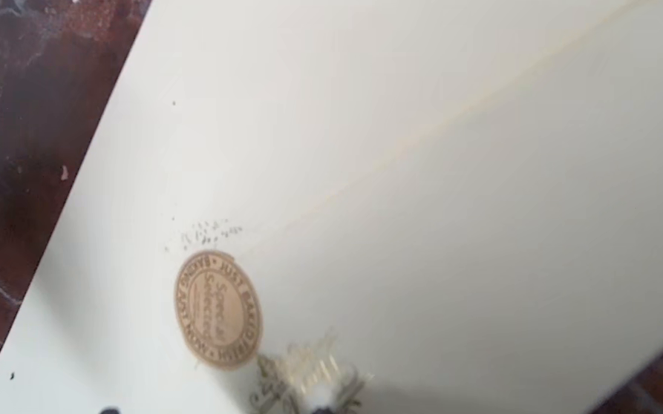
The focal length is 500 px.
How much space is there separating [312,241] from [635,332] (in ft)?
0.159

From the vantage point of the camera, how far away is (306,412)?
0.347 feet

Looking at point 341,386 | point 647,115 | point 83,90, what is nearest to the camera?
point 647,115

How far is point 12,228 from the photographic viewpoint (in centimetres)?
15.1

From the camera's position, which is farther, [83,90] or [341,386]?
[83,90]

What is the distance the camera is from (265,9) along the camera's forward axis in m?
0.100

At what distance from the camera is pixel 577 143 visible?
8.0 cm

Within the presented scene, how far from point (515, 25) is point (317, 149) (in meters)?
0.038

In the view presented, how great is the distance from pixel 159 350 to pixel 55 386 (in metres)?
0.052

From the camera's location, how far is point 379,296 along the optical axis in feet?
0.315

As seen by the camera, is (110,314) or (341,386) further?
(110,314)

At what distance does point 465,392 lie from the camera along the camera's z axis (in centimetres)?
9.1

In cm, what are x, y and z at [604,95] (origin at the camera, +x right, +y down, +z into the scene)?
(3.6, -1.5, 7.8)

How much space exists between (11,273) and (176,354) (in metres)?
0.078

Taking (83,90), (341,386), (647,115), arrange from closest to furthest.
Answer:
(647,115) < (341,386) < (83,90)

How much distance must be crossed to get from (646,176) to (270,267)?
0.062 meters

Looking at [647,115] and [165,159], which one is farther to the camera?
[165,159]

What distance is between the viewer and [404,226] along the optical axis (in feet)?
0.303

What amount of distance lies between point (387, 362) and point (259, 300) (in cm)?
2.8

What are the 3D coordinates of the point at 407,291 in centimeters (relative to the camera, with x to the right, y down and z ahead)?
(1.2, 1.3, 9.4)

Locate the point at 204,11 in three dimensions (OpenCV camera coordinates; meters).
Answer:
(-0.029, -0.041, 0.107)

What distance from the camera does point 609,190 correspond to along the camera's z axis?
7.9 cm

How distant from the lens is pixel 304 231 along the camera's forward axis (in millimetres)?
101
